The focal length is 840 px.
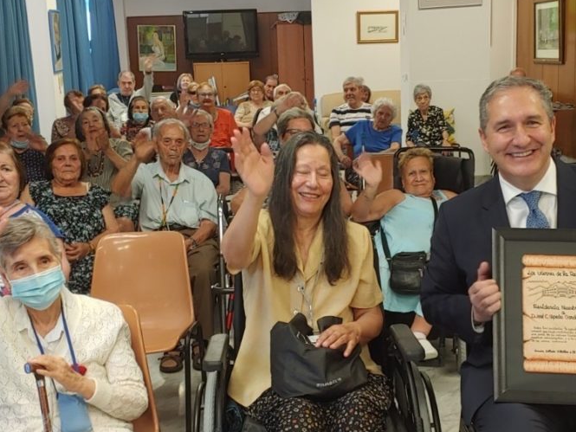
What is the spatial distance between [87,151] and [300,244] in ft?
10.1

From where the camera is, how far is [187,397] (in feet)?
10.2

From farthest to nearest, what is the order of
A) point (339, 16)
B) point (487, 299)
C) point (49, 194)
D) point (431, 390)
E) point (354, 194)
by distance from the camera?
1. point (339, 16)
2. point (354, 194)
3. point (49, 194)
4. point (431, 390)
5. point (487, 299)

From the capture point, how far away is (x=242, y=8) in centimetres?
1490

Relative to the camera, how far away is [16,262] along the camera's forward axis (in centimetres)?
211

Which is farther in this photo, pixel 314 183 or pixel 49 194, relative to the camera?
pixel 49 194

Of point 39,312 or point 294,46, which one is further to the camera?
point 294,46

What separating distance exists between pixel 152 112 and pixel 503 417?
18.5ft

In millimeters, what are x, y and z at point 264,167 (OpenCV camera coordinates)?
(-65, -135, 2353)

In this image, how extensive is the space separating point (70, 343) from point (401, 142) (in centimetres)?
520

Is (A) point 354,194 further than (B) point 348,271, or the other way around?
(A) point 354,194

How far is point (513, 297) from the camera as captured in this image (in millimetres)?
1964

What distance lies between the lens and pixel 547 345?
6.37ft

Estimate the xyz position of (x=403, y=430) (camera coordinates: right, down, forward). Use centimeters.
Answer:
(31, 57, 225)

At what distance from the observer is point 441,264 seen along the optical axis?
2262mm

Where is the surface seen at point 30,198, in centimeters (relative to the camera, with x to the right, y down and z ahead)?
(-117, -8, 386)

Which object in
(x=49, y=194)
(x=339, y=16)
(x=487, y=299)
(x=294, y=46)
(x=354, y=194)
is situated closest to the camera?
(x=487, y=299)

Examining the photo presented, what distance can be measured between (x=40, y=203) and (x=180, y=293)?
944mm

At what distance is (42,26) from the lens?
329 inches

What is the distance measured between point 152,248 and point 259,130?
9.45ft

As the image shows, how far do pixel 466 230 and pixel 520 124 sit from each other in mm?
308

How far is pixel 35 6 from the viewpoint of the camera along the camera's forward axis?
8264 millimetres

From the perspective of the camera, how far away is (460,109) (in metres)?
8.08
